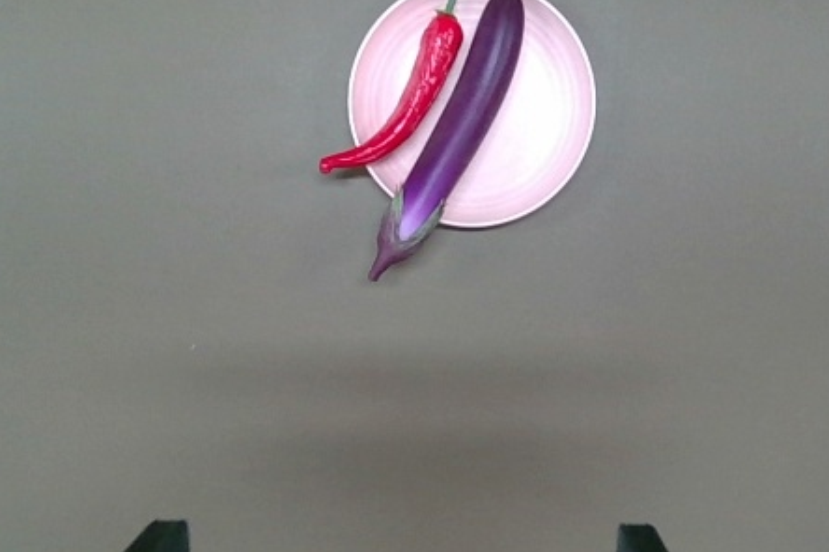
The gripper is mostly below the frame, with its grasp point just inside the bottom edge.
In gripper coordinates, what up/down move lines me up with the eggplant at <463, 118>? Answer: Go 140 millimetres up.
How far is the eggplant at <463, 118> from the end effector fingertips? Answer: 431 millimetres from the fingertips.
